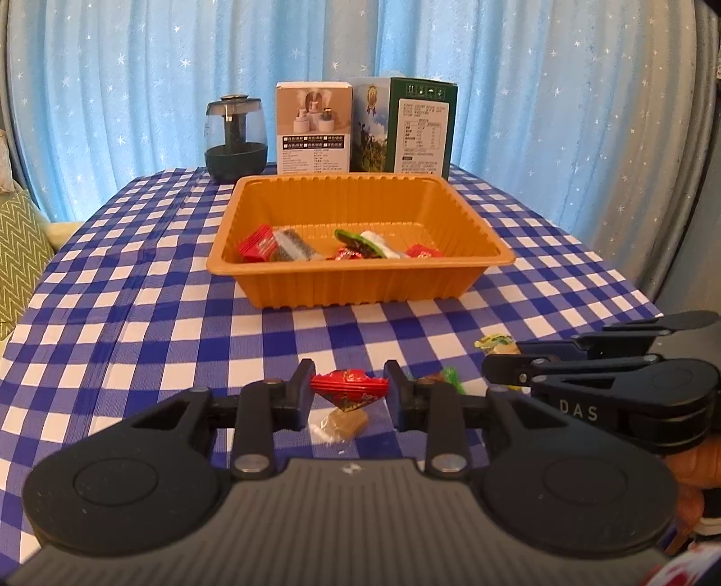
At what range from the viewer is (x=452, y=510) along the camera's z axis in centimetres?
4.6

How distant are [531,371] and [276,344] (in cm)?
19.8

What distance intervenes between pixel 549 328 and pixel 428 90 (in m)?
0.406

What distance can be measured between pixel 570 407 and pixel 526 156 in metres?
0.944

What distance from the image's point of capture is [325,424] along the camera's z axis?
0.706ft

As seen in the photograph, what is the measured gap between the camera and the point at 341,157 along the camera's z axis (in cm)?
58.7

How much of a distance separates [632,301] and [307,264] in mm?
429

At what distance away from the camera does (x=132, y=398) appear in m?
0.210

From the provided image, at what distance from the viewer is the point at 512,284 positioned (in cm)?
36.3

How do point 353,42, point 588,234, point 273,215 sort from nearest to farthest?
point 273,215, point 353,42, point 588,234

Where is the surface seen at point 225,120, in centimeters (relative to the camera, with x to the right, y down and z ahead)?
(-23.7, -31.1, 54.9)

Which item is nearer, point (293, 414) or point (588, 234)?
point (293, 414)

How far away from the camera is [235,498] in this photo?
1.90 inches

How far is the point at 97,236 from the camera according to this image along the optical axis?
40.9cm

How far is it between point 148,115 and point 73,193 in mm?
494

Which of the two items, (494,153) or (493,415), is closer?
(493,415)

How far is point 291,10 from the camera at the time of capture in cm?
66.7

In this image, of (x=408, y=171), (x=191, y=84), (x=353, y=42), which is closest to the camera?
(x=408, y=171)

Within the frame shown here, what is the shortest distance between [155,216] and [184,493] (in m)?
0.527

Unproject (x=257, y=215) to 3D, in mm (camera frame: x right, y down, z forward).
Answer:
(-119, -89, 414)

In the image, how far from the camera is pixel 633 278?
3.096 feet

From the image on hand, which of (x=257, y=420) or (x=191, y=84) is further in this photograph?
(x=191, y=84)

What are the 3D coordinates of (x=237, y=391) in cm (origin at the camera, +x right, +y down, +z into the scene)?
(-8.4, 7.9, 23.2)
